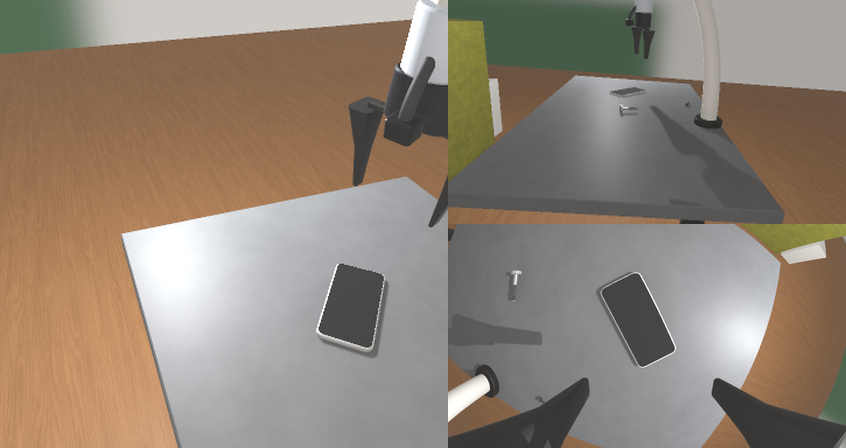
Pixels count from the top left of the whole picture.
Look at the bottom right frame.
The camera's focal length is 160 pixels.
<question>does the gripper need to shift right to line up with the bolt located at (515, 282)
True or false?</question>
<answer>False.</answer>
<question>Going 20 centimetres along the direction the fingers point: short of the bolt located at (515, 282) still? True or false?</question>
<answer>False.</answer>
